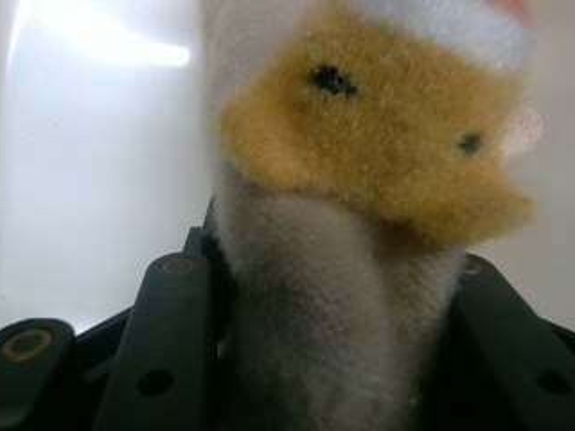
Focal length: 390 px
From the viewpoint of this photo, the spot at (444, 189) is sixty-seven millimetres away.
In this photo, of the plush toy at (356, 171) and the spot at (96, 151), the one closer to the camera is the plush toy at (356, 171).
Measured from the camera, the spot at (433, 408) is seventy millimetres away.
